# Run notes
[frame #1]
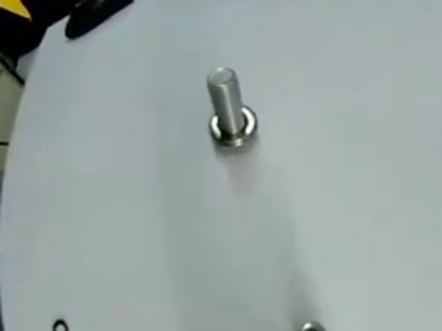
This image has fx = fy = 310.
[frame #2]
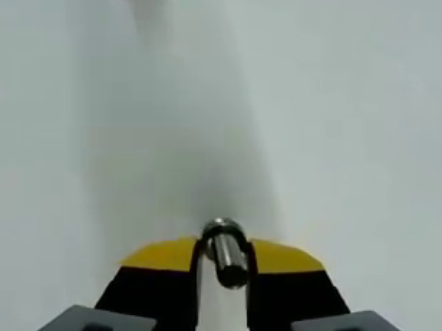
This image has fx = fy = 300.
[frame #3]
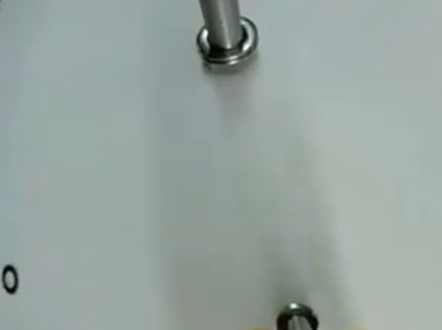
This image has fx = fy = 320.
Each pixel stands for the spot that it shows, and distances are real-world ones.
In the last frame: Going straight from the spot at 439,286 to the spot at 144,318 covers 15.8 cm.
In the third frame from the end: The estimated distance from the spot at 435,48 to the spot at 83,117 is 37.7 cm.
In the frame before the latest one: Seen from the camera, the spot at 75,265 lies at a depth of 14.1 cm.
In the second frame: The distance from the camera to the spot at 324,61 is 15.2 cm.
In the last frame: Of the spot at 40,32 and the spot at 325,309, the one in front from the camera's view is the spot at 325,309.
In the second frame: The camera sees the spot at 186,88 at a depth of 14.8 cm.
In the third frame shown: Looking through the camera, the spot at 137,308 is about 15.7 cm away.
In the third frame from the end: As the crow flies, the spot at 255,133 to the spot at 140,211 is 10.5 cm.
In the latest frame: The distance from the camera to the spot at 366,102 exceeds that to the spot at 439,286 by 4.0 cm.
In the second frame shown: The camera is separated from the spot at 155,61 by 14.8 cm.
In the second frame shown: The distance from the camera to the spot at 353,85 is 15.3 cm.
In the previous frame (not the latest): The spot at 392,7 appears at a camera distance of 15.7 cm.
